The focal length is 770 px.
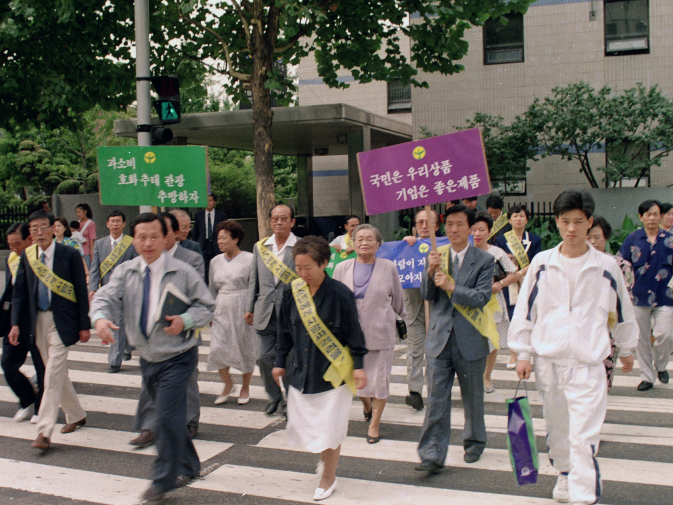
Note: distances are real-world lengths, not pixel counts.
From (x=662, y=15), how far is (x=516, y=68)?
3.57 m

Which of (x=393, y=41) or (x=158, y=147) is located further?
(x=393, y=41)

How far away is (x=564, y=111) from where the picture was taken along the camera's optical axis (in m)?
17.0

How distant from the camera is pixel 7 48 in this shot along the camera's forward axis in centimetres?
1371

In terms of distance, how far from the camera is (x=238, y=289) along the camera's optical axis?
7.50 m

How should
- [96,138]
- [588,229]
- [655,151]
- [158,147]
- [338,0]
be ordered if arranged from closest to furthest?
[588,229] → [158,147] → [338,0] → [655,151] → [96,138]

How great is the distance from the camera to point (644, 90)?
16.9m

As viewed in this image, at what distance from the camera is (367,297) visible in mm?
6348

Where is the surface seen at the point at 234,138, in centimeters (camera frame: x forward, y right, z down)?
(2034, -271, -302)

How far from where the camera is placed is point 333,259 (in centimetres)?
840

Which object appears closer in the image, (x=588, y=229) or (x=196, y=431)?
(x=588, y=229)

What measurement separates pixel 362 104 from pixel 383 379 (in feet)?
58.5

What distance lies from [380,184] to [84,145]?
2797 cm

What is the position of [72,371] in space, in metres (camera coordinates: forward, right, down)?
(9.20, -3.20, 1.44)

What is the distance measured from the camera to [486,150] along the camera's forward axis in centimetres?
1862

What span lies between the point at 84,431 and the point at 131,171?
320 centimetres

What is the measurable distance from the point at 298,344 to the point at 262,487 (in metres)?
1.03

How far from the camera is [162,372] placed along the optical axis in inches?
202

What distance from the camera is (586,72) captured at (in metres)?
19.9

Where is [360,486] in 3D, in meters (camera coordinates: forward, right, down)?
(5.20, 0.16, 1.57)

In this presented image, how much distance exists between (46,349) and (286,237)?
232 centimetres

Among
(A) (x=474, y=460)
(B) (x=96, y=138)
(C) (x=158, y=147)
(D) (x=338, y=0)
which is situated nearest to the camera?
(A) (x=474, y=460)
